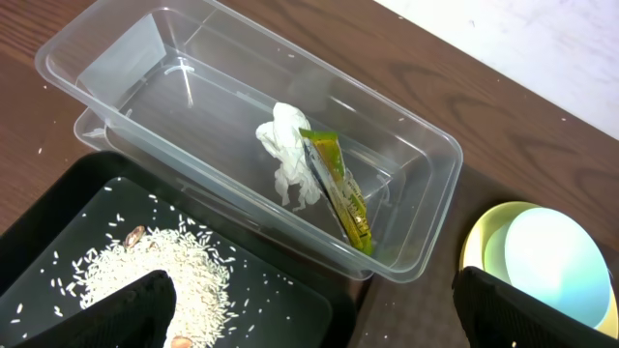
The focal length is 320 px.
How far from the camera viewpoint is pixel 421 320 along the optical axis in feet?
1.026

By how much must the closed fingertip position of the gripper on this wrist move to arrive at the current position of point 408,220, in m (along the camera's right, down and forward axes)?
(0.087, 0.008, 0.185)

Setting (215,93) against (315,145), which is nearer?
(315,145)

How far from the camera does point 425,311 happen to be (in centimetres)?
31.6

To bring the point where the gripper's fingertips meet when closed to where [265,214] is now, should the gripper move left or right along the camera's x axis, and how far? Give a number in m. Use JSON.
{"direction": "left", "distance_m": 0.035}

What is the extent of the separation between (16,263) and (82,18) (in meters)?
0.207

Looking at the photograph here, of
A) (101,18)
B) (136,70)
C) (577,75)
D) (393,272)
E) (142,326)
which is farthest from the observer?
(577,75)

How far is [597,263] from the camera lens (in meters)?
0.319

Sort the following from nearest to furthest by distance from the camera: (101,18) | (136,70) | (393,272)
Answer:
1. (393,272)
2. (101,18)
3. (136,70)

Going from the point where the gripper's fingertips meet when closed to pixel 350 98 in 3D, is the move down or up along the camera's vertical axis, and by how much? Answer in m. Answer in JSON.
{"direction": "up", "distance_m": 0.103}

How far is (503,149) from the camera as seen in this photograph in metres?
0.416

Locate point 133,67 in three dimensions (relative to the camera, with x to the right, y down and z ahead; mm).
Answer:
(-178, -107, 311)

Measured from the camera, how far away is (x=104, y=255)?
275mm

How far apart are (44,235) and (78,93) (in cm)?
13.7

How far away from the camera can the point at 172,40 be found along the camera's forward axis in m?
0.329

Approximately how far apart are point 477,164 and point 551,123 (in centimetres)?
16.2

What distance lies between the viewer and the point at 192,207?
0.299 metres

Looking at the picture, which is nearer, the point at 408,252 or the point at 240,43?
the point at 408,252

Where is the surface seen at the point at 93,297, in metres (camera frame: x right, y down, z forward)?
(-0.185, 0.104, 0.262)

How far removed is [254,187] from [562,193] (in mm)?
398

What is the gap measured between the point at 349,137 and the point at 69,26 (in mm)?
266

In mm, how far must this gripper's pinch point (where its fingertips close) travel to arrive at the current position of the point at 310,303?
220

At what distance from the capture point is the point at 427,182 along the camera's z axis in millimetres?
287

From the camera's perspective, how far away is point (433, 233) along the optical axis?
0.233 m

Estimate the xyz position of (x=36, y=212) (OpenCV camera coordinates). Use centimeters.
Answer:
(-23.2, 3.2, 26.1)

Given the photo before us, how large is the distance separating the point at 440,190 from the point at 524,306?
0.201 m
